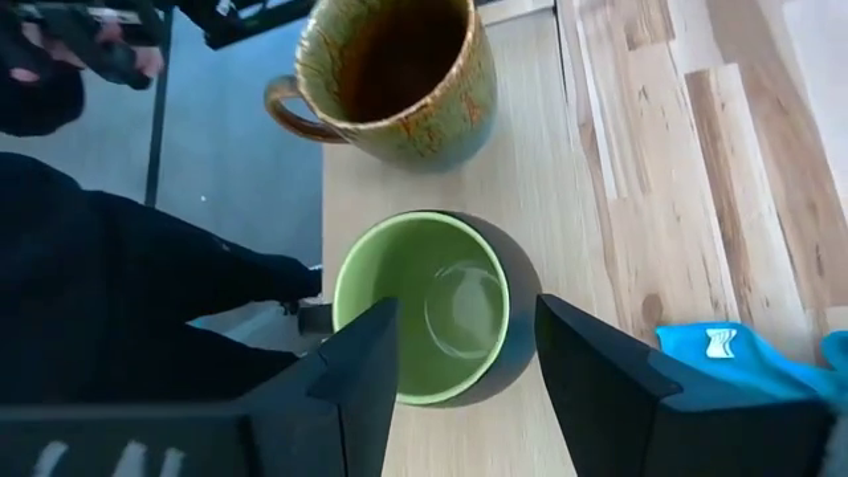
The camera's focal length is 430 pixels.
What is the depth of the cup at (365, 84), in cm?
25.4
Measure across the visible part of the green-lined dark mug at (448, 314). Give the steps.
Actual span ≈ 10.0 cm
Opposite edges: (365, 233), (515, 378)
Apparent span = sqrt((515 - 365)^2 + (378 - 233)^2) = 209 px
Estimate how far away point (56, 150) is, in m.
2.098
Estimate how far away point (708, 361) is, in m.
0.355
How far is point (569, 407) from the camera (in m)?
0.086
